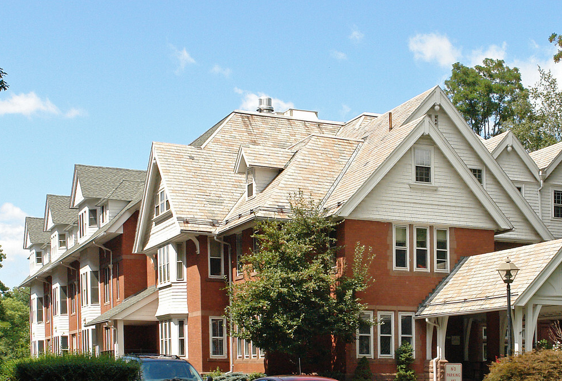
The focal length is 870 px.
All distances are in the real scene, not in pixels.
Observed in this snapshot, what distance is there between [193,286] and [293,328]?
8.73m

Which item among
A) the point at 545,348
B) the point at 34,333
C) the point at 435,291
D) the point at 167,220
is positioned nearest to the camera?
the point at 545,348

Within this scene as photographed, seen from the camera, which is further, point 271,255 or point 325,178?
point 325,178

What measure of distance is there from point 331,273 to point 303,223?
6.36 feet

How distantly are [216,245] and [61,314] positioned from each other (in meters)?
25.0

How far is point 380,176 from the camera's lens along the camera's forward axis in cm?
3062

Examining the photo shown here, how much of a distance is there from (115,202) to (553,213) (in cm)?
2344

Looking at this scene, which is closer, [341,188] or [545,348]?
[545,348]

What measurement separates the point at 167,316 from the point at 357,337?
1042 cm

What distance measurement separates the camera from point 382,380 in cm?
2948

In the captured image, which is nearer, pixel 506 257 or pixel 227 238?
pixel 506 257

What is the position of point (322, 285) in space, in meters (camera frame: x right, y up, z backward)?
(1.34, -3.09, -28.03)

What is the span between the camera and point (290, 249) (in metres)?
28.0

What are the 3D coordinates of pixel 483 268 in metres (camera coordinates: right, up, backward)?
(7.02, -2.70, -29.64)

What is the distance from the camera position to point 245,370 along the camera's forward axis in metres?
33.2

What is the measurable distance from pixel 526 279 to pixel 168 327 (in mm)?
16900

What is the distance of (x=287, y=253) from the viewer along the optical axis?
28152 mm

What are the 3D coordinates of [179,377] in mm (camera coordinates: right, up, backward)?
(-2571, -4772, -22159)

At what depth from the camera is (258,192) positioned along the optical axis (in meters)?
34.5

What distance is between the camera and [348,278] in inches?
1128

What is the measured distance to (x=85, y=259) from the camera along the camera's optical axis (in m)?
50.5

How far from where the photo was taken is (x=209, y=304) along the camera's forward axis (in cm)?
3477

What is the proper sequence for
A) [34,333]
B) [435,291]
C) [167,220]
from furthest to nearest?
[34,333] → [167,220] → [435,291]
